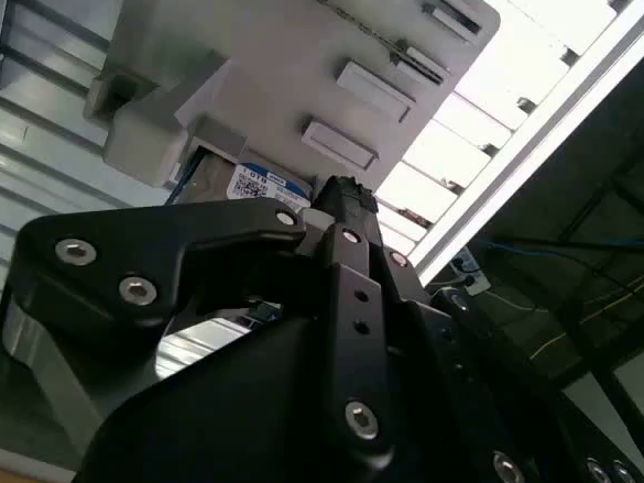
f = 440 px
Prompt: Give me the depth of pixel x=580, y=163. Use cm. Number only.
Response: 121.1

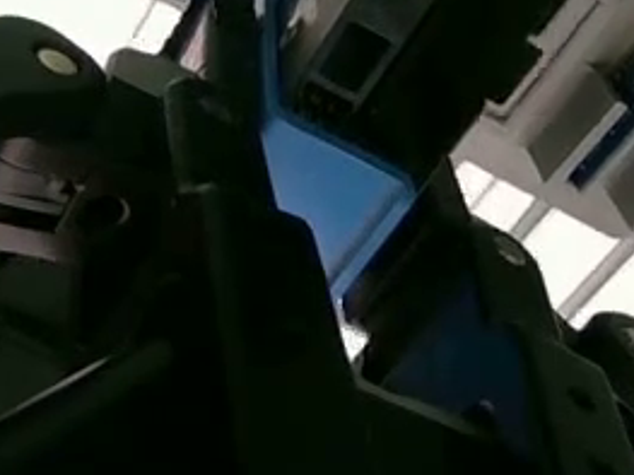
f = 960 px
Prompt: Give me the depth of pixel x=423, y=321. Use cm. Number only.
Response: 12.6

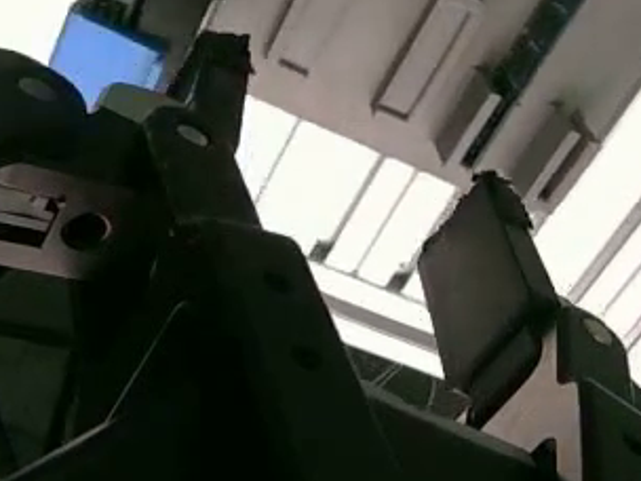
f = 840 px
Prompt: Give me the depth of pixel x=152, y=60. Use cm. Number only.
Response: 16.1

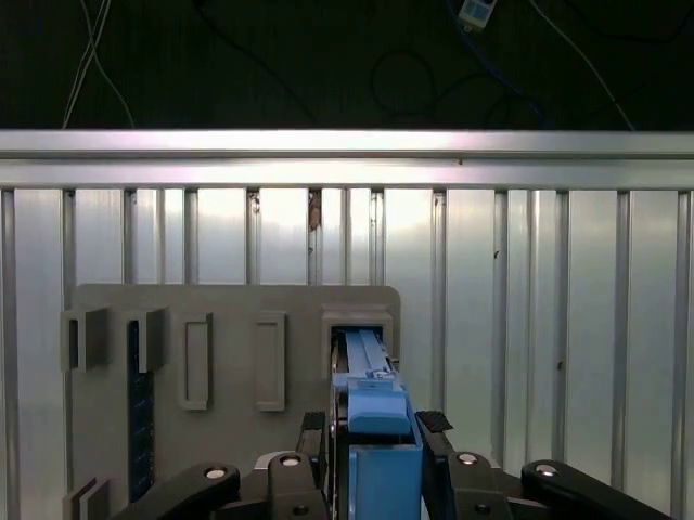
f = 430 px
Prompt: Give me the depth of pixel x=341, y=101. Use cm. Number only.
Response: 110.8

